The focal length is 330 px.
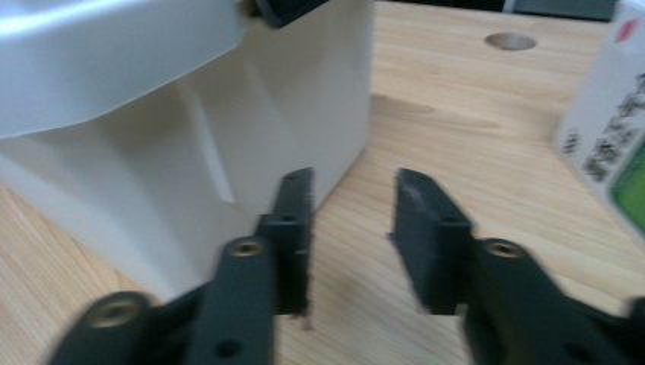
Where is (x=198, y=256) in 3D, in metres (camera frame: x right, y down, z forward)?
(-0.037, 0.022, 0.100)

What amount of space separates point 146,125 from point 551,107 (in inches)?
11.45

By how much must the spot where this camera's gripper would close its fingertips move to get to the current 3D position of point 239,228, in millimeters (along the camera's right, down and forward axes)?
(-39, 11, 9)

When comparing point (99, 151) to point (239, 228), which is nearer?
point (99, 151)

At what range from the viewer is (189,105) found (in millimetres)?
100

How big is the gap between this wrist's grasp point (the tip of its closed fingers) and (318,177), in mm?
73

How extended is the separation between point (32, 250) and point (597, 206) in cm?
32.6

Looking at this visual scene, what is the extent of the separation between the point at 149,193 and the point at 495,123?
240mm

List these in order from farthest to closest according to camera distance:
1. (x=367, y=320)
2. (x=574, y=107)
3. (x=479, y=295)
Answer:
1. (x=574, y=107)
2. (x=367, y=320)
3. (x=479, y=295)

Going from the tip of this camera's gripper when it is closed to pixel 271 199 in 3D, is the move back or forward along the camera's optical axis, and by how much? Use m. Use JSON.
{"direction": "forward", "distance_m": 0.031}

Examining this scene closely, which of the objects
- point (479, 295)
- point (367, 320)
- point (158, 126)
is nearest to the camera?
point (479, 295)

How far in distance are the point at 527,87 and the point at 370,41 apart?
0.17 meters

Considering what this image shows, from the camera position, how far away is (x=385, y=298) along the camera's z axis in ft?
0.51

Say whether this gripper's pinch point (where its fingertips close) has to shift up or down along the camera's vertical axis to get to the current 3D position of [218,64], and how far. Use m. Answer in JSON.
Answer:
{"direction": "up", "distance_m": 0.044}

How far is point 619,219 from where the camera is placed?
17.5 centimetres

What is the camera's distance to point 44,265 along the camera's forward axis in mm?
184

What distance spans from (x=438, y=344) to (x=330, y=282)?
0.06 metres

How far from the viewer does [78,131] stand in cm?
6.3

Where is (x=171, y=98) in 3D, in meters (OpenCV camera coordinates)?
(-0.042, -0.023, 0.092)

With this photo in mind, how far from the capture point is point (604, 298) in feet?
0.48

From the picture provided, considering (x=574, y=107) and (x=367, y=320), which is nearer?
(x=367, y=320)

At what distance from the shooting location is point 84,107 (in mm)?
66

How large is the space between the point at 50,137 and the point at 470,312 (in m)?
0.09

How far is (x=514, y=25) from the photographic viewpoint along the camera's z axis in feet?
1.25

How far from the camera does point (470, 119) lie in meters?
0.25

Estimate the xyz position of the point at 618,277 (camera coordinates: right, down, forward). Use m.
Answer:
(0.139, 0.045, 0.154)
